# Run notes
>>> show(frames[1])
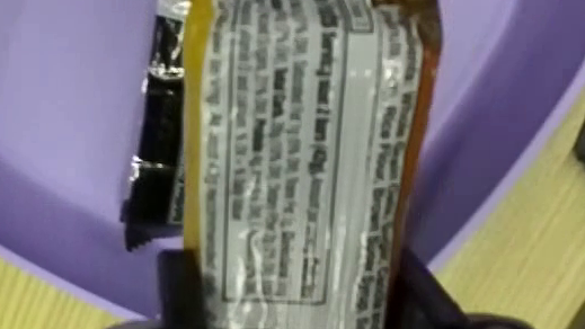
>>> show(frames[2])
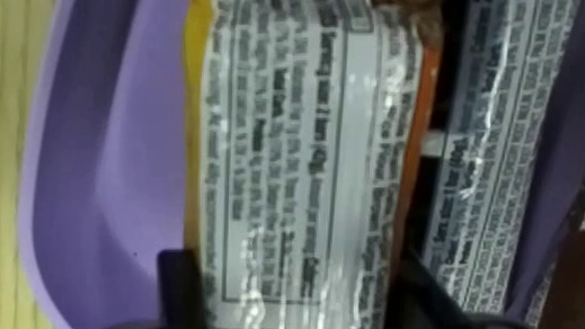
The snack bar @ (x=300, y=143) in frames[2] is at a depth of 0.14 m.
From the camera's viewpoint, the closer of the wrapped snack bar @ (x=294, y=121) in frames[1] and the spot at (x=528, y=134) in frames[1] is the wrapped snack bar @ (x=294, y=121) in frames[1].
